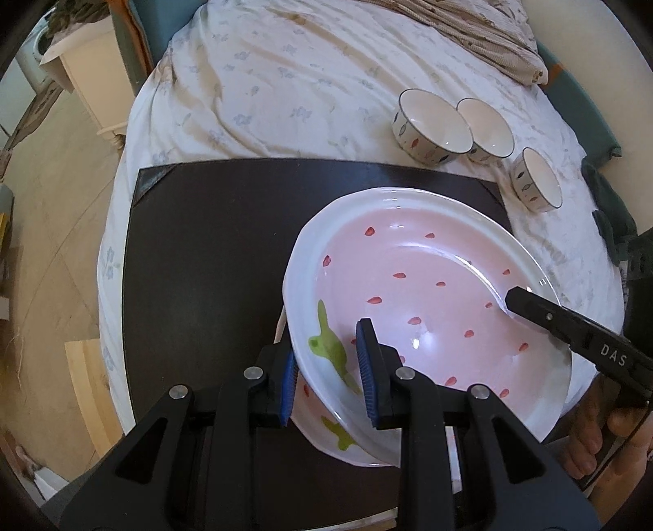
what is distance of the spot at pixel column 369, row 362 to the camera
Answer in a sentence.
The spot at pixel column 369, row 362 lies at roughly 8.1 cm from the camera.
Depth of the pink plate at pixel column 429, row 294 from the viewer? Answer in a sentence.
The pink plate at pixel column 429, row 294 sits 14.8 cm from the camera.
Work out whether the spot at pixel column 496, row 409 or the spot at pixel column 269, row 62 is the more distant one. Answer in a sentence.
Ranking the spot at pixel column 496, row 409 and the spot at pixel column 269, row 62 by depth, the farther comes out as the spot at pixel column 269, row 62.
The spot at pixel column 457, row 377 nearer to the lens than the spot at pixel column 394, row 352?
Nope.
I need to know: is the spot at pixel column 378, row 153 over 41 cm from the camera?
Nope.
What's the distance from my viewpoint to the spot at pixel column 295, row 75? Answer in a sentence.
The estimated depth of the spot at pixel column 295, row 75 from the camera is 27.6 cm.
